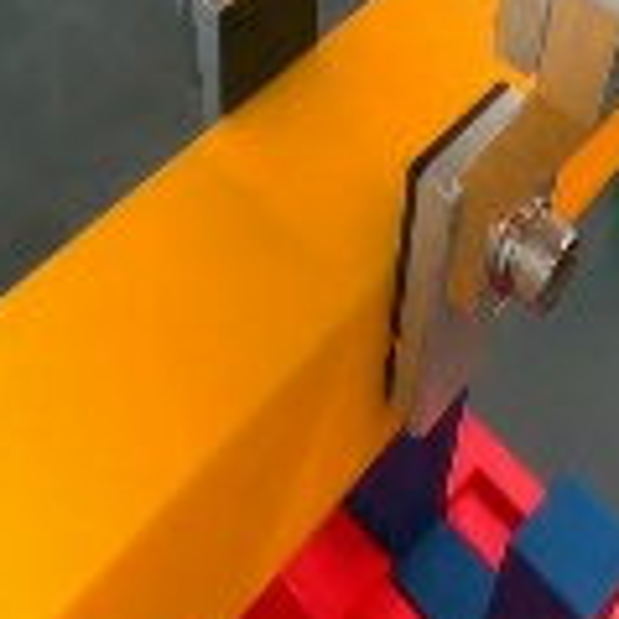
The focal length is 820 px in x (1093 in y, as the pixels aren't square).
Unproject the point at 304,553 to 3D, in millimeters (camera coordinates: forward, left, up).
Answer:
(304, 2, -70)

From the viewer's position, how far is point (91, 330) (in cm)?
12.3

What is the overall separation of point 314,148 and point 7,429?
68 mm

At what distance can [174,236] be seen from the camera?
0.448ft

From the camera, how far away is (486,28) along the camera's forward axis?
17.8 centimetres

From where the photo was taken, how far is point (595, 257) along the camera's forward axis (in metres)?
0.480

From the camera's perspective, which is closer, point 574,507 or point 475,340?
point 475,340

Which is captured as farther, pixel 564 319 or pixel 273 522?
pixel 564 319

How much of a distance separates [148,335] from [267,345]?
0.72 inches

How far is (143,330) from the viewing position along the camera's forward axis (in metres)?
0.124

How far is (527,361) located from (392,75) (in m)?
0.290

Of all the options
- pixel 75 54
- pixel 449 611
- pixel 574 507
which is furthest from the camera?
pixel 75 54

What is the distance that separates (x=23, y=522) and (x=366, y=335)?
6.1 centimetres

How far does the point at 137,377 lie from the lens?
0.119 meters

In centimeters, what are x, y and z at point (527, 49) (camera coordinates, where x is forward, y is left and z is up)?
(12.3, -3.2, 2.8)

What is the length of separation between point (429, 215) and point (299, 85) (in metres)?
0.047

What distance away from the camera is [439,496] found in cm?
31.1

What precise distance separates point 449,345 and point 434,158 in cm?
2.7

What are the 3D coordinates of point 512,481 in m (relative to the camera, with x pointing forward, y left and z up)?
(0.324, -0.081, -0.052)

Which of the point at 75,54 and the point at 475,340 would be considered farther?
the point at 75,54

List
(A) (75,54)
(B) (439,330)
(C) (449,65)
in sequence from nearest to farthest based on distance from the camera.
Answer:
1. (B) (439,330)
2. (C) (449,65)
3. (A) (75,54)

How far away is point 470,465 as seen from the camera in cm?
32.8

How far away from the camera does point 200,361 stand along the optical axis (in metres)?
0.122
